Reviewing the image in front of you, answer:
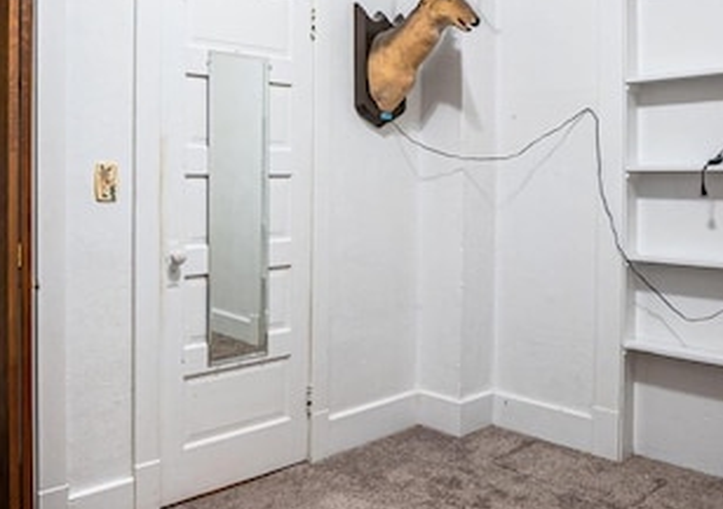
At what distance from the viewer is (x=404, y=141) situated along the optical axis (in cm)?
368

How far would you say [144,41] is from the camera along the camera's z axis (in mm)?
2515

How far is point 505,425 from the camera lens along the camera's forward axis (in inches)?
153

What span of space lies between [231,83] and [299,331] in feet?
3.55

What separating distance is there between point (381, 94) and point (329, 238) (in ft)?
2.24

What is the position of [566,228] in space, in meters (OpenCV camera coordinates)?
(0.90, -0.12, 3.66)

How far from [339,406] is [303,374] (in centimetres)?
28

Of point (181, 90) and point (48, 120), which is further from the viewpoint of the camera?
point (181, 90)

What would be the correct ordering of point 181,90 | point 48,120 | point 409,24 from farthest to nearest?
point 409,24 → point 181,90 → point 48,120

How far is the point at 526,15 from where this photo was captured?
3713 mm

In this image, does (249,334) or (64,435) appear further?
(249,334)

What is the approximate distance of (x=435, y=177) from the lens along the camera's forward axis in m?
3.75

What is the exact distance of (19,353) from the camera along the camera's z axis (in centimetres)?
200

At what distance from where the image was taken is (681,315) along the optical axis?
3490 mm

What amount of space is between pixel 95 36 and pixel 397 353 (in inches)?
82.4

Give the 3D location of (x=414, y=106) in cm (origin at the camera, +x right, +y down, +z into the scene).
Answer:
(24, -71, 371)

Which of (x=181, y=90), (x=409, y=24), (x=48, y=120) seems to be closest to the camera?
(x=48, y=120)

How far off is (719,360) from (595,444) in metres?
0.64

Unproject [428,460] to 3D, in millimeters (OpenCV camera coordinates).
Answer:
(262, 879, 3401)

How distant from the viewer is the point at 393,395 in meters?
3.73

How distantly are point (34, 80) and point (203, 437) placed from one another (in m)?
1.47

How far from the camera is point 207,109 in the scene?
280 centimetres

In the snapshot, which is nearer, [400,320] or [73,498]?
[73,498]
